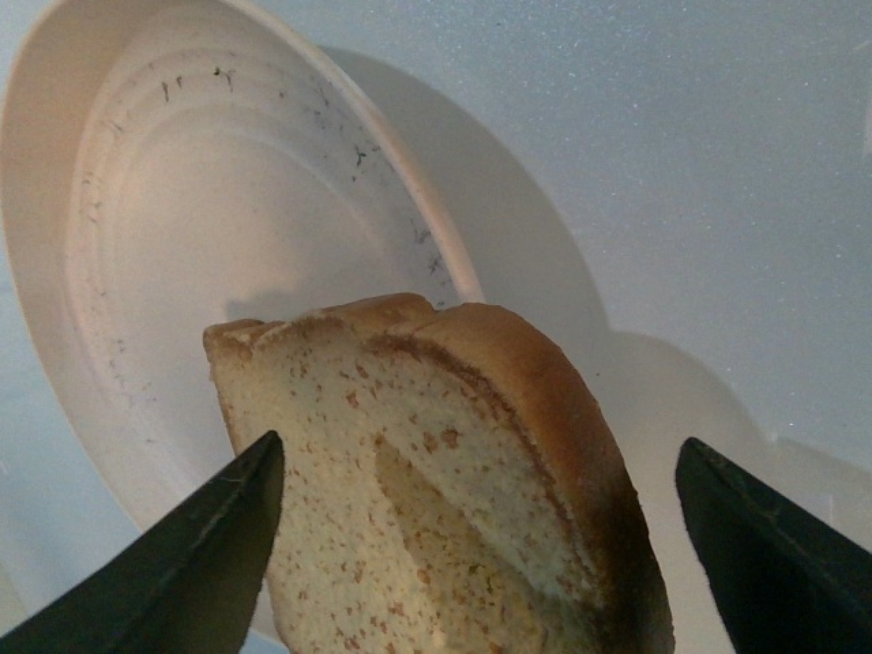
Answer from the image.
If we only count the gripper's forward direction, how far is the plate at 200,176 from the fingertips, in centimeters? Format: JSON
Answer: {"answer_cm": 10.4}
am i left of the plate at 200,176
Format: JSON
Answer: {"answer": false}
